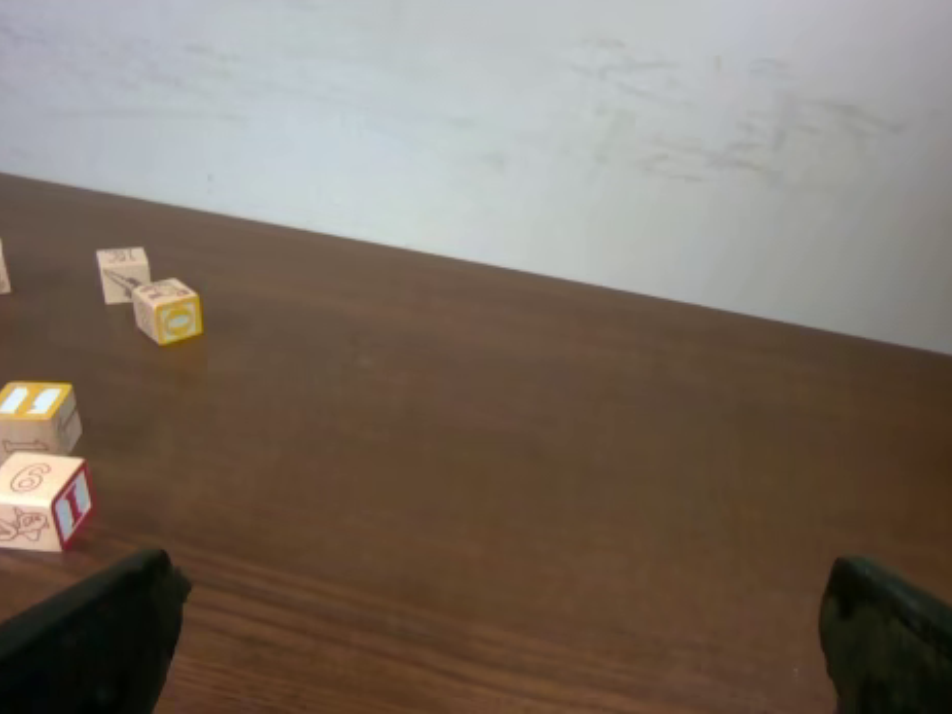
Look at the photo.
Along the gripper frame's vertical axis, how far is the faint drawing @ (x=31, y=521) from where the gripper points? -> Down 4.4 inches.
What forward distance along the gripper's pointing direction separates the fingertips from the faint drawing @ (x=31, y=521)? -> 5.8 inches.
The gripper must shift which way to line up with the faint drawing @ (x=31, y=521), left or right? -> Left.
